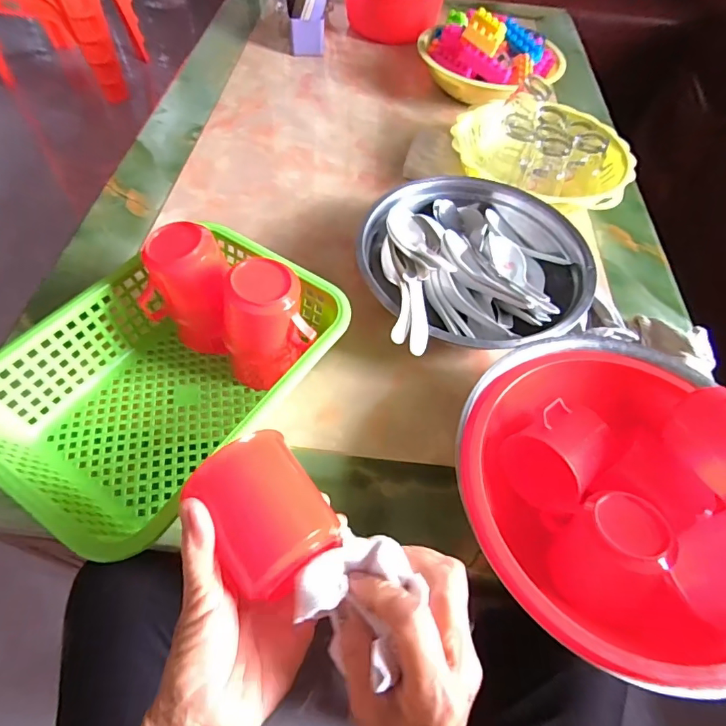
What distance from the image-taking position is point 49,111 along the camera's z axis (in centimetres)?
171.3

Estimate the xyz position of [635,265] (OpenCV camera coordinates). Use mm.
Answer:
(369, -131, 630)

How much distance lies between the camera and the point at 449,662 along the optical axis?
23.2 cm

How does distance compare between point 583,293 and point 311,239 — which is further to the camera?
point 311,239

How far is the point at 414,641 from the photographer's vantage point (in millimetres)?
218

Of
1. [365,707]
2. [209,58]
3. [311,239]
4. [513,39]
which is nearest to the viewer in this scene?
[365,707]

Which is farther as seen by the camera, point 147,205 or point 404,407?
point 147,205

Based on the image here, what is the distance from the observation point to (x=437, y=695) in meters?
0.21

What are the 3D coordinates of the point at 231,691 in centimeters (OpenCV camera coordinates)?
(-6.7, 16.7, 23.7)

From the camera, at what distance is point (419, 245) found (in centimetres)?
53.9

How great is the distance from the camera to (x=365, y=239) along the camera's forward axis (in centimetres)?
52.7

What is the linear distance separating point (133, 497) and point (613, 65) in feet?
6.47

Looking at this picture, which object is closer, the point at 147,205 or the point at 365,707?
the point at 365,707

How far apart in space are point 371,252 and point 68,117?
1.82 metres

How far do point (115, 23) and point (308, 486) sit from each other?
2.77 metres

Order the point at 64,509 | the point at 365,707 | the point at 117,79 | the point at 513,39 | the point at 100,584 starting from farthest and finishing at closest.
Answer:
the point at 117,79 → the point at 513,39 → the point at 100,584 → the point at 64,509 → the point at 365,707

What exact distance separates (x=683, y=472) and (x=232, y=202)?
1.979 ft

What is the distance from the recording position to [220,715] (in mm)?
230

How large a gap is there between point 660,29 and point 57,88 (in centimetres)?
217.5

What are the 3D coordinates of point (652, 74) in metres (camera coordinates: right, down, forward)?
(0.955, -0.953, 1.535)

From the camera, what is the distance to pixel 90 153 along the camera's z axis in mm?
1630

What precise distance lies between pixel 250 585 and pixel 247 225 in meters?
0.49

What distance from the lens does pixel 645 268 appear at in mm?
628
